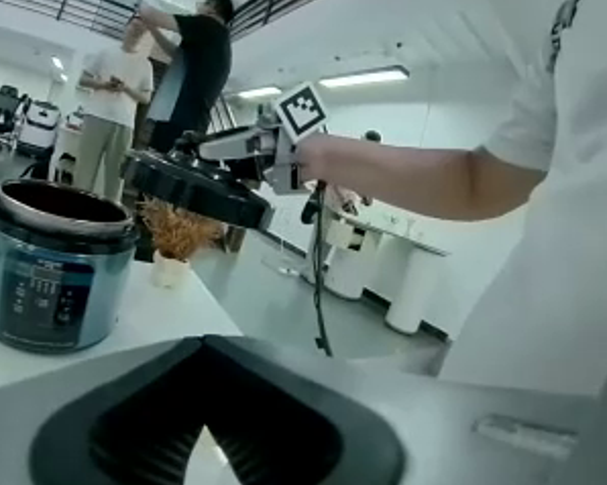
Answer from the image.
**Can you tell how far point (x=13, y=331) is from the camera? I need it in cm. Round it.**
27 cm.

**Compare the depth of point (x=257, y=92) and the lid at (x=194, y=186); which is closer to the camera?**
The lid at (x=194, y=186).

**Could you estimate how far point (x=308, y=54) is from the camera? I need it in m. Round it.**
3.54 m.

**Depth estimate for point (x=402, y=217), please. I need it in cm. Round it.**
331 cm.

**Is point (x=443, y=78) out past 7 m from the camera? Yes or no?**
No.

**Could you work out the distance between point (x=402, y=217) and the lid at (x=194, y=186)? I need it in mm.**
3200 mm.

